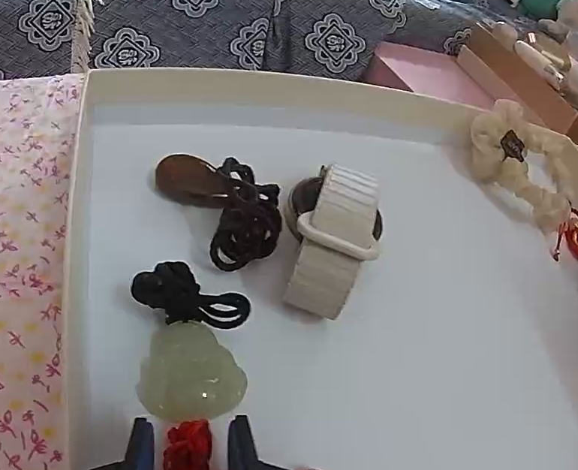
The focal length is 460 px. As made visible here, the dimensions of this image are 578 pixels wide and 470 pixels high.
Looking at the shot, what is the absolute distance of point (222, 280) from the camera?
0.564 feet

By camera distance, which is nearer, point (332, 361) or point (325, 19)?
point (332, 361)

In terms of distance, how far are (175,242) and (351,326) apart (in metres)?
0.075

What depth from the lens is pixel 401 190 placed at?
9.46 inches

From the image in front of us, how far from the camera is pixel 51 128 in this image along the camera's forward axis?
0.211m

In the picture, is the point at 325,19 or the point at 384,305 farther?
the point at 325,19

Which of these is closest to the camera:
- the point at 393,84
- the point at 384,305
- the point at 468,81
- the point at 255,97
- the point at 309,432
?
the point at 309,432

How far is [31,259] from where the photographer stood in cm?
15.8

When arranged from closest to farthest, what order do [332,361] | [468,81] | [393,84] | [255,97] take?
[332,361]
[255,97]
[393,84]
[468,81]

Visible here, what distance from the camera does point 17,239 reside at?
16.2cm

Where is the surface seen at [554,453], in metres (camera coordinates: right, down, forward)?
(0.122, 0.085, 0.163)

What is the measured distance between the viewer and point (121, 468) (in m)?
0.083

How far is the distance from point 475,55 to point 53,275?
0.697m

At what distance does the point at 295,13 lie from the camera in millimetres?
570

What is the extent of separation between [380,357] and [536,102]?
0.556 m

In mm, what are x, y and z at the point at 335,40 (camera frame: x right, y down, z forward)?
(73, -267, 598)

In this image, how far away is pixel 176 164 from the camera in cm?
19.3

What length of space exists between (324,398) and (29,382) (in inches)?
3.92

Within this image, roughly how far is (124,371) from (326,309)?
0.236ft

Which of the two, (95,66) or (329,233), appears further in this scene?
(95,66)

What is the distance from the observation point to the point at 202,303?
0.147m

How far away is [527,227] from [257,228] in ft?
0.590

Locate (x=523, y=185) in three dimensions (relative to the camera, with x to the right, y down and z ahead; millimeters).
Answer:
(145, -36, 259)
